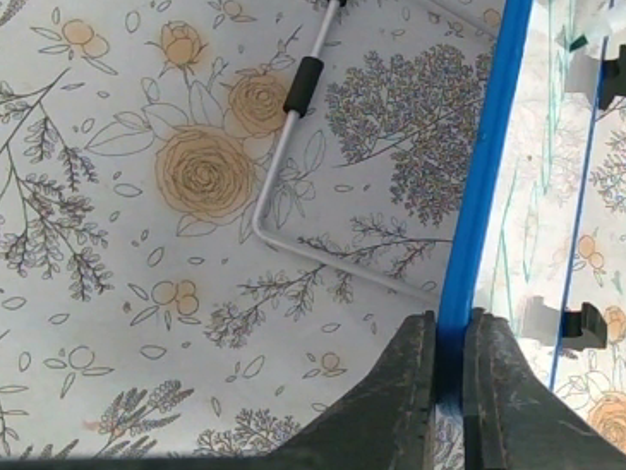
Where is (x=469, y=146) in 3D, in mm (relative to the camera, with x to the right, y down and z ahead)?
(78, -44, 363)

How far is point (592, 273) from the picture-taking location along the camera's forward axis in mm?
373

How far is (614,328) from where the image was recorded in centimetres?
37.0

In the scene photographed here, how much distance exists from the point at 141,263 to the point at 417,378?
211 millimetres

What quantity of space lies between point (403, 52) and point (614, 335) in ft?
0.602

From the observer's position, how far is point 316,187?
0.331m

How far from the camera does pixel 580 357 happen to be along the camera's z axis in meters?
0.359

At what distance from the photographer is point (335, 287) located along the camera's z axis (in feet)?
1.062

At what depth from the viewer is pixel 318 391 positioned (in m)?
0.312

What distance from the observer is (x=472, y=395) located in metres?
0.097

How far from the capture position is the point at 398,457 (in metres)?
0.077

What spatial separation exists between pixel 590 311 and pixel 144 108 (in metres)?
0.212

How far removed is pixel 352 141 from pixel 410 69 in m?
0.052

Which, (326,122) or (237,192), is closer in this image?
(237,192)

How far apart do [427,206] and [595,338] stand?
0.333 feet

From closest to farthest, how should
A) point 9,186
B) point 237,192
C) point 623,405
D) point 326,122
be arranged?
point 9,186 → point 237,192 → point 326,122 → point 623,405

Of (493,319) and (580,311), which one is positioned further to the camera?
(580,311)

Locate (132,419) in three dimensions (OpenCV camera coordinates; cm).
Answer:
(-6.3, 6.8, 28.8)

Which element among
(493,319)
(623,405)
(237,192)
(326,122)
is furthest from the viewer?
(623,405)

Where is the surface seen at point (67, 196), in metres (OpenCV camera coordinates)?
(-0.088, -0.014, 0.298)

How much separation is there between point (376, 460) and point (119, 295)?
232mm

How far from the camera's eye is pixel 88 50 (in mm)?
312

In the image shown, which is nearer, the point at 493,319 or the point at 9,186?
the point at 493,319
